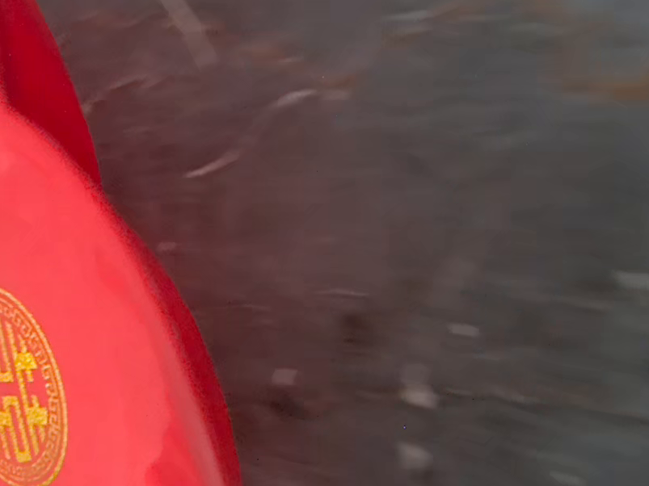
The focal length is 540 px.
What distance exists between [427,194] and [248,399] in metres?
0.06

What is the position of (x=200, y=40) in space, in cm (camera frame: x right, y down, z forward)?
(-2.9, -4.3, 12.1)

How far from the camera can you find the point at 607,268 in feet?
0.33

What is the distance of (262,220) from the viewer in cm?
12.0

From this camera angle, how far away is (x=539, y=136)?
0.334ft

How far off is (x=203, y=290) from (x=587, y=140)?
81 millimetres

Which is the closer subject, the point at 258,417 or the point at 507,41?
the point at 507,41

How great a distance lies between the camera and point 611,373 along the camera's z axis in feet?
0.33

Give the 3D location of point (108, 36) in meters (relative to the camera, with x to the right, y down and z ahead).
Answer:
(-0.054, -0.048, 0.130)

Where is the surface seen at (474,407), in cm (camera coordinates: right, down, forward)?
(2.7, 2.9, 10.9)

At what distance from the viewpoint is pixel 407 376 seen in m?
0.11

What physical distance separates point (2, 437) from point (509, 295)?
0.435ft

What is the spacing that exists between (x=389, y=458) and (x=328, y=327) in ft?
0.09

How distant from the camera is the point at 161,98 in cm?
12.6

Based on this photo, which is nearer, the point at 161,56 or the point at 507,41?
the point at 507,41

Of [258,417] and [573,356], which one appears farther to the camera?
[258,417]

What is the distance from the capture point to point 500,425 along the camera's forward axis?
10.7cm

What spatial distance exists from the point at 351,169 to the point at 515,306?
38 mm

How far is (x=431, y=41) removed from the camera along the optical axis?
106mm

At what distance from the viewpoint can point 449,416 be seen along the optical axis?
111 mm
